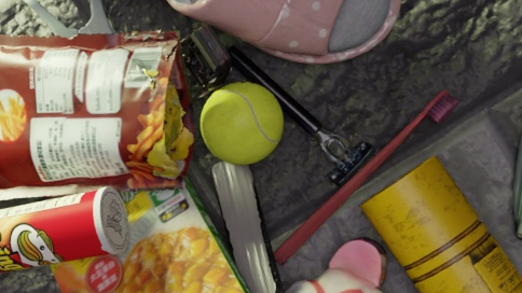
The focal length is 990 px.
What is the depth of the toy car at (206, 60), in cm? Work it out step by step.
Edges: (194, 24), (220, 87)
True size ≈ 5.3 cm
Size in pixels = √((220 - 194)² + (87 - 24)²) = 68 px
Depth = focal length × true size / size in pixels = 990 × 5.3 / 68 = 77.2 cm
